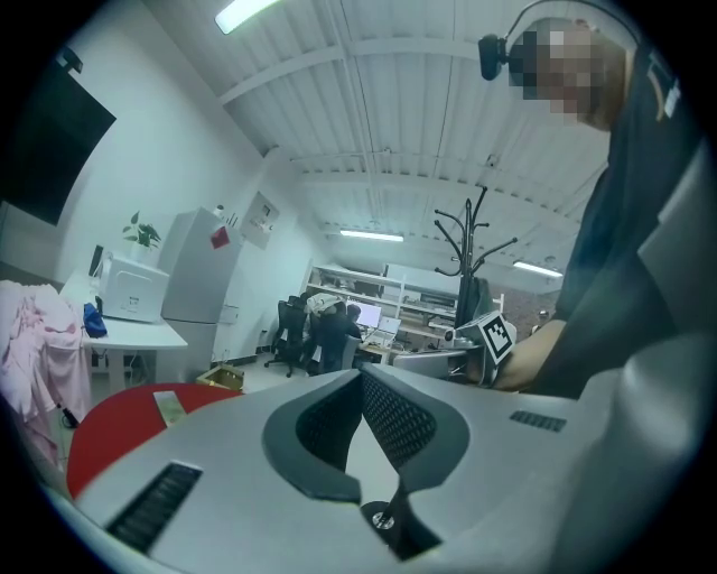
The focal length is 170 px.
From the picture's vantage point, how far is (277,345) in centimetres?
212.7

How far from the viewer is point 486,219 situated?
2.17 metres

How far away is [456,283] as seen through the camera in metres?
4.04

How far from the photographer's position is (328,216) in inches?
133.11

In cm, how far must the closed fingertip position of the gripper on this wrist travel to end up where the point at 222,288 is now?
162.9

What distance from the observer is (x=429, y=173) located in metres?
1.77

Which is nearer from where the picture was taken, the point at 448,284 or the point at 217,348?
the point at 217,348

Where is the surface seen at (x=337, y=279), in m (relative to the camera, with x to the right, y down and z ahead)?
(-0.564, -0.107, 4.027)

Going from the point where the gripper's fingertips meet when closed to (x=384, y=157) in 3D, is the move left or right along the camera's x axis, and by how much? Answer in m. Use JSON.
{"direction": "right", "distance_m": 0.274}

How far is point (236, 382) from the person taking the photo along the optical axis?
128.1cm

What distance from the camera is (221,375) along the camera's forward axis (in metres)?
1.24

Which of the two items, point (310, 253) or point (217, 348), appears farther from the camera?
point (310, 253)

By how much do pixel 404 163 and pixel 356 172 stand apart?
2.199 feet

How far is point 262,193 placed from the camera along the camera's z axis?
5.702 feet

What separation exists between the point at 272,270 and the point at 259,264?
311 mm

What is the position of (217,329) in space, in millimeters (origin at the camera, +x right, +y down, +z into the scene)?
(-1581, 497, 1500)

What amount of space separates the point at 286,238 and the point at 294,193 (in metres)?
0.71

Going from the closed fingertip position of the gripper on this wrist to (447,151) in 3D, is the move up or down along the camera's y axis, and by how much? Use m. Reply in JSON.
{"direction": "up", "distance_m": 1.468}

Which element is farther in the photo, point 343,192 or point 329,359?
point 343,192

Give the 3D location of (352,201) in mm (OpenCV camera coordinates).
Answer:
(-151, -1420, 2709)

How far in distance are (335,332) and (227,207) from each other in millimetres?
1811

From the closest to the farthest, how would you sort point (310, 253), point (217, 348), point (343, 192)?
1. point (217, 348)
2. point (343, 192)
3. point (310, 253)

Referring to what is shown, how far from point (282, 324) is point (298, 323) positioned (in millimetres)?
243

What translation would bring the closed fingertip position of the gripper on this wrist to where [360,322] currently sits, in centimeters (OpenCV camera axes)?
(-2.4, 57.0, 258.9)

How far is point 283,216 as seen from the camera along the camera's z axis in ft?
7.30

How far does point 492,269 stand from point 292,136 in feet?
14.49

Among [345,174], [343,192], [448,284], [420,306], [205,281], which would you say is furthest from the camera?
[448,284]
